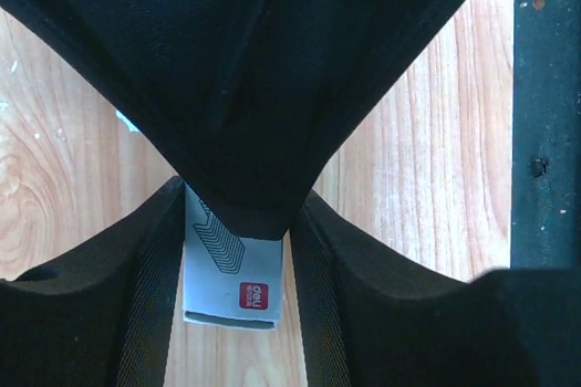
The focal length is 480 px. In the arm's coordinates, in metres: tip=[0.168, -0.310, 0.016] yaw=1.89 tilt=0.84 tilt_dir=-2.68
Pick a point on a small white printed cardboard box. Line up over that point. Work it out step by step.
Small white printed cardboard box: at (231, 264)
Where the gripper would land: (236, 185)
Offset right in the picture ~ 0.001 m
Offset up in the picture ~ -0.020 m
Picture right, in the arm's axes = (cos(yaw), sin(yaw)) = (cos(1.89), sin(1.89)) = (-0.314, 0.949)
Picture up, in the arm's axes = (-sin(yaw), cos(yaw)) = (-0.949, -0.314)
Move = offset right * picture right + offset up * picture up = 0.001 * (-0.314, 0.949) + (-0.020) * (-0.949, -0.314) = (0.019, 0.007) m
Target = tip + move = (0.168, -0.310) + (0.019, 0.007) = (0.187, -0.303) m
Length of the move = sqrt(0.019**2 + 0.007**2) = 0.02025 m
Lined up before moving (within 0.02 m)? 0.02025 >= 0.02, so no
